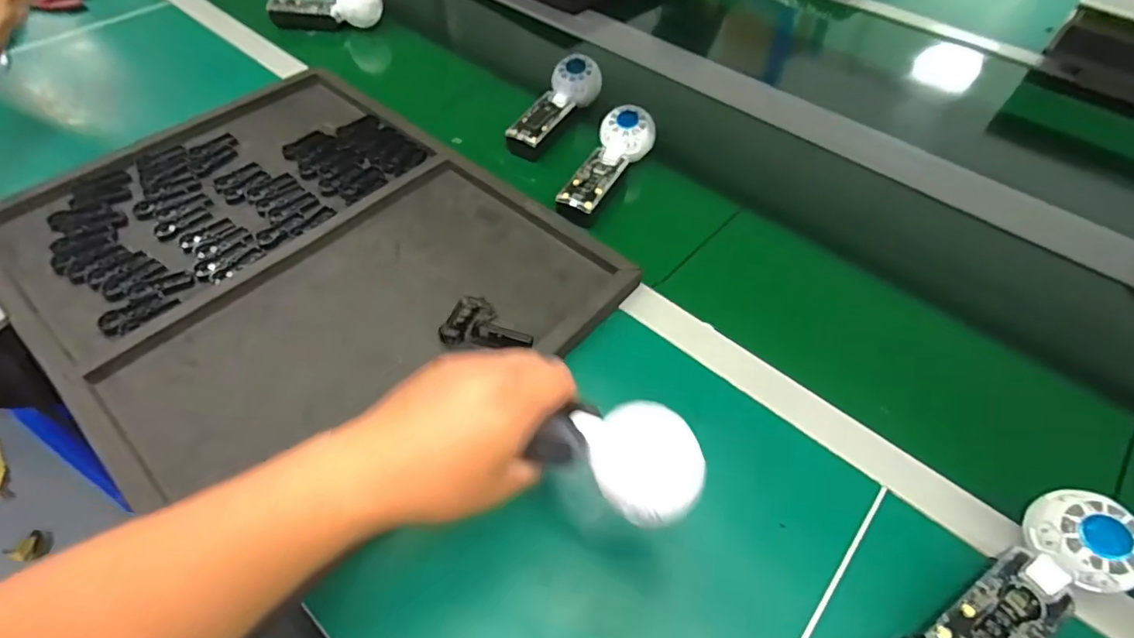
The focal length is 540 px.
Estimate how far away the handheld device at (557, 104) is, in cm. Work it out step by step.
Edges: (593, 59), (519, 156)
Actual size: about 15.6 cm
Size in pixels = sqrt((593 - 519)^2 + (156 - 59)^2) = 122 px
Depth = focal length * actual size / size in pixels = 540 * 15.6 / 122 = 69.0 cm
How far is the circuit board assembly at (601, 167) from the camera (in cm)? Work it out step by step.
Edges: (643, 108), (572, 222)
Actual size: about 15.4 cm
Size in pixels = sqrt((643 - 572)^2 + (222 - 108)^2) = 134 px
Depth = focal length * actual size / size in pixels = 540 * 15.4 / 134 = 62.1 cm
